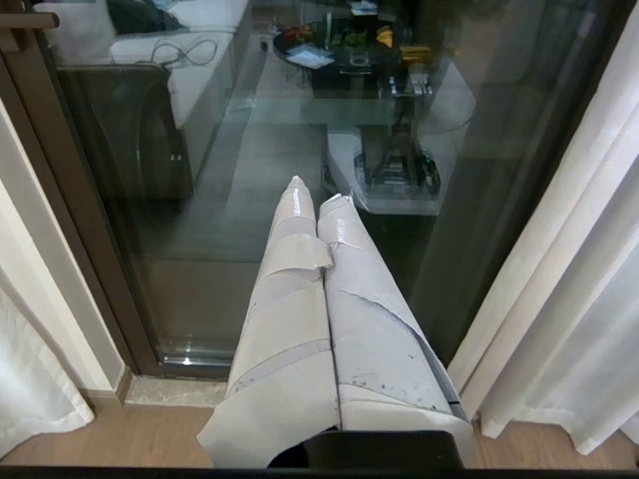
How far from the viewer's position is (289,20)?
62.7cm

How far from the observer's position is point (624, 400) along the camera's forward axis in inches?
40.44

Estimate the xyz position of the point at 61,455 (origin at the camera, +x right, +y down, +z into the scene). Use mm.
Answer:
(-697, 585, 1075)

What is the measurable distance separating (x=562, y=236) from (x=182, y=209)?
0.688 m

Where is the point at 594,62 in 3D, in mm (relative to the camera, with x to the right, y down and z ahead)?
(382, -246, 636)

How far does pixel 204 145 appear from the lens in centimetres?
76.6

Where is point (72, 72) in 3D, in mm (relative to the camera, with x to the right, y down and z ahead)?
(-403, -273, 666)

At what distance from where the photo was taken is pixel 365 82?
2.248 feet

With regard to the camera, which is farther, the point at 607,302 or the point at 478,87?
the point at 607,302

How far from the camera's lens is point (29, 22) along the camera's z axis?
576mm

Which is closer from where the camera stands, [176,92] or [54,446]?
[176,92]

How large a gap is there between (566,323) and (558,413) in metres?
0.443

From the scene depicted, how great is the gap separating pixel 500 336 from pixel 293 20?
68.7 centimetres

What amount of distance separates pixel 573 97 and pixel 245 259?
2.177ft

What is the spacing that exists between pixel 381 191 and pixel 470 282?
0.333 meters

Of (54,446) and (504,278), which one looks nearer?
(504,278)

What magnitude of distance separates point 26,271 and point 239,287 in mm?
453

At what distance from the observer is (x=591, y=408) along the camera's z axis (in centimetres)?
111.4

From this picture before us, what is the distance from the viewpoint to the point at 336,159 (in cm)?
78.2

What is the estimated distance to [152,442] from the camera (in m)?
1.104

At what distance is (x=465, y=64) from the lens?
2.160ft
